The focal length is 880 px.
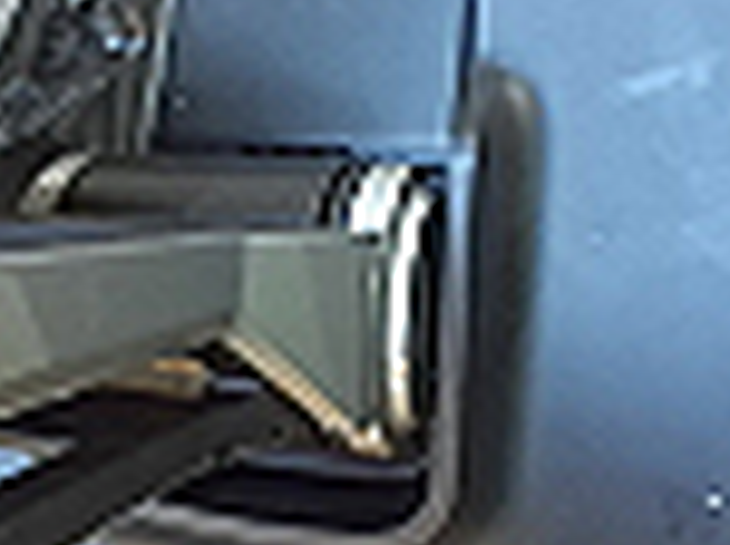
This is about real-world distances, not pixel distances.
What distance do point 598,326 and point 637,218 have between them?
4.7 cm

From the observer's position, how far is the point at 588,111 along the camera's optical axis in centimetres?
37.7

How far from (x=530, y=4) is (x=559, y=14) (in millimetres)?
14

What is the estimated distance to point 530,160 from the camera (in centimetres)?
37.9

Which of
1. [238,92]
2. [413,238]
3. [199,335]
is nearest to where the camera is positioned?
[199,335]

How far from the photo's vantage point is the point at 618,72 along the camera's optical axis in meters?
0.377

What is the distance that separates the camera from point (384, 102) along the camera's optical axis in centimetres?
43.2

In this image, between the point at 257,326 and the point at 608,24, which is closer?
the point at 257,326

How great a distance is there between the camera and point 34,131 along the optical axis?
355 mm

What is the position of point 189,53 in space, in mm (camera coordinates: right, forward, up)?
(-95, 468, 119)

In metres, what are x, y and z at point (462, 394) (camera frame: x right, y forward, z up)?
(0.039, 0.363, -0.049)

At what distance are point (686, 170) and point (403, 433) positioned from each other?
0.517ft

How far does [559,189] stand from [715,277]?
7.1 cm

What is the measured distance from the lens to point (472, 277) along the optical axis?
14.41 inches

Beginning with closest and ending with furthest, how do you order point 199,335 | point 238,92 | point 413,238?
point 199,335
point 413,238
point 238,92

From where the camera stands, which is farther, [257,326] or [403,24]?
[403,24]

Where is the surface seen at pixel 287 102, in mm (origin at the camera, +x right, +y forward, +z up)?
(-40, 450, 88)

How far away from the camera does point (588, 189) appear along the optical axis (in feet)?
1.224

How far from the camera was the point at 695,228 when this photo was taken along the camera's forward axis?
1.189 ft

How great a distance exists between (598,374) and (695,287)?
0.052 metres

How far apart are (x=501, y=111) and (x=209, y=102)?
16.4cm

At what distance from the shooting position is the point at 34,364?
163mm
